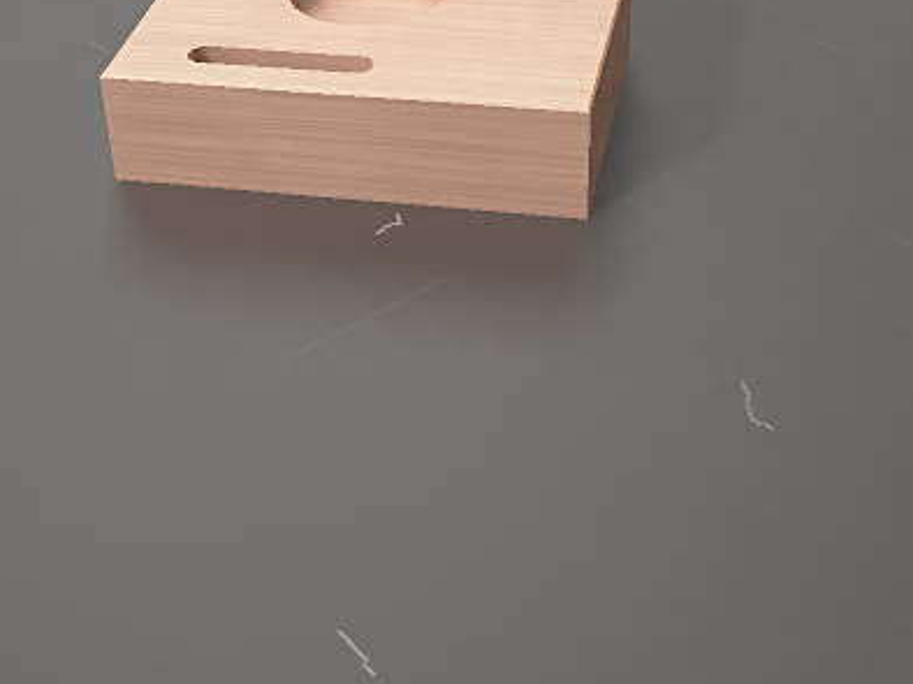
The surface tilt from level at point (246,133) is 90 degrees.
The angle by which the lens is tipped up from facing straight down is 53 degrees.
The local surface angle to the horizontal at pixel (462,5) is 1 degree.
